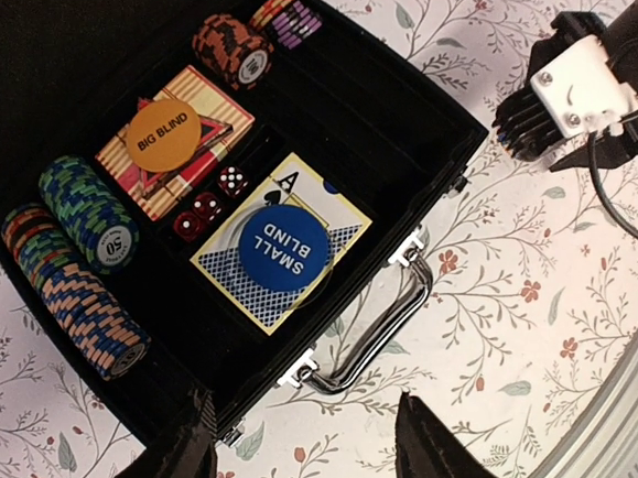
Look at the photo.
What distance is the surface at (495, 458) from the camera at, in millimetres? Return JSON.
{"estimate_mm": 229}
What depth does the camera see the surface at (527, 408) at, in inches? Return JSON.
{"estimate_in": 9.3}
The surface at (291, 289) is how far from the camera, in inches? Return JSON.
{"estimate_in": 7.8}
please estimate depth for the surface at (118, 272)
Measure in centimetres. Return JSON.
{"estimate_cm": 21.8}
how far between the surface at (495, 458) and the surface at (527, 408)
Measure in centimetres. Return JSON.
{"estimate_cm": 4.5}
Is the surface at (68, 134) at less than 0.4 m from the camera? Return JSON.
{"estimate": true}
